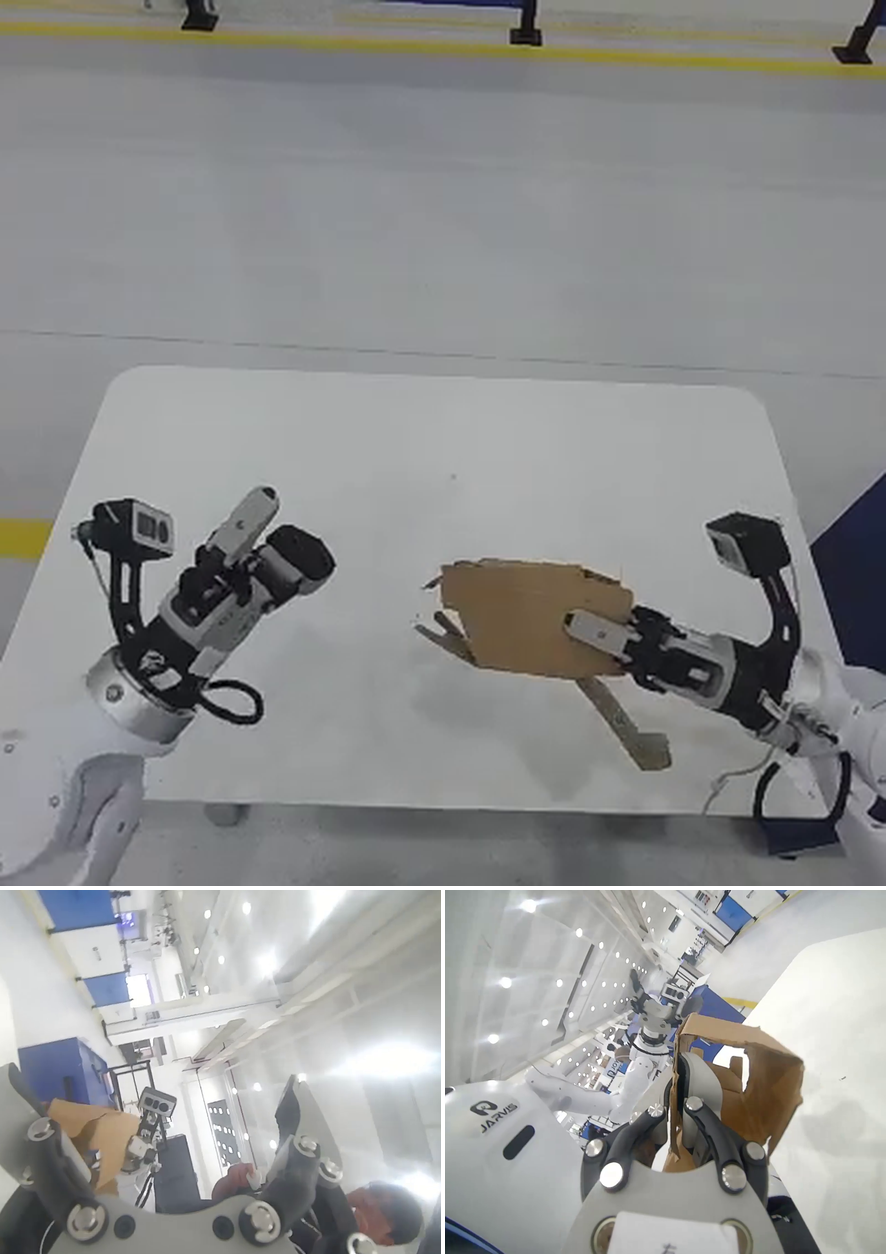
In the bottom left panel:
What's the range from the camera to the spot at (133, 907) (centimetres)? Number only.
544

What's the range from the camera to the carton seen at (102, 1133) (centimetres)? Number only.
21

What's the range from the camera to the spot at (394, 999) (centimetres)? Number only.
518

